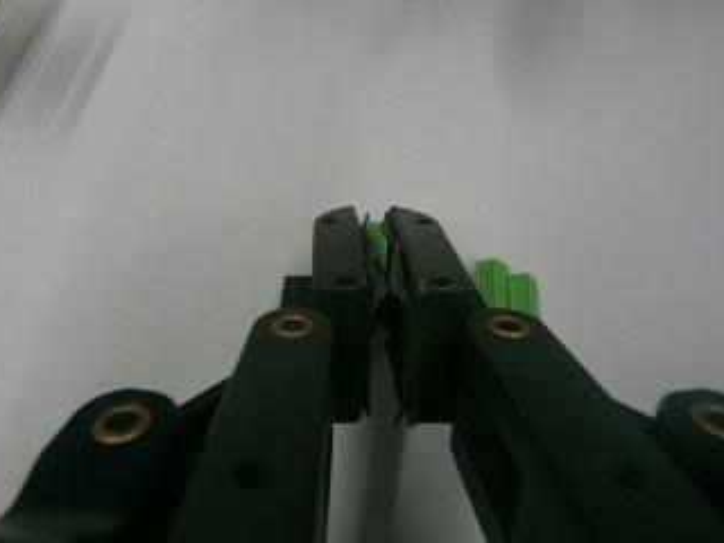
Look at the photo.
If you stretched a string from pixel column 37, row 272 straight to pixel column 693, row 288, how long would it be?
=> 0.151 meters.
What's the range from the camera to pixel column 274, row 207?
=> 0.120 meters.
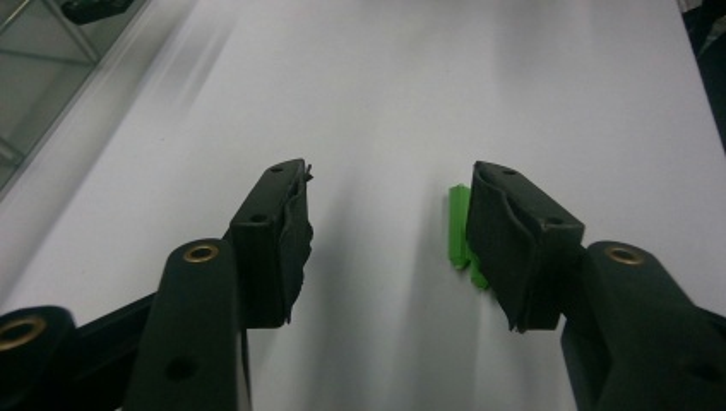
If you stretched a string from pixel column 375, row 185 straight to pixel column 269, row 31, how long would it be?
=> 0.089 meters.
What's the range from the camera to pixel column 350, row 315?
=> 0.104 meters.
